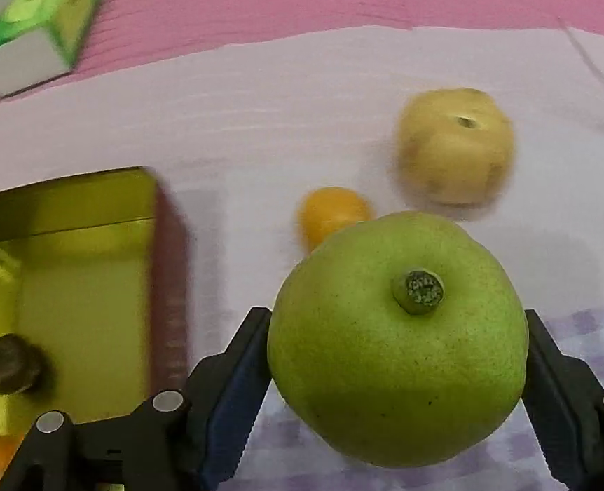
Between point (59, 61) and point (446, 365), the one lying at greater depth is point (59, 61).
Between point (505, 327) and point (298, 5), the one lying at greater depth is point (298, 5).
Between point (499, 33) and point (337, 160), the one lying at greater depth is point (499, 33).
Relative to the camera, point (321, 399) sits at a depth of 3.4 in.
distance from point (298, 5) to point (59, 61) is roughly 8.8 in
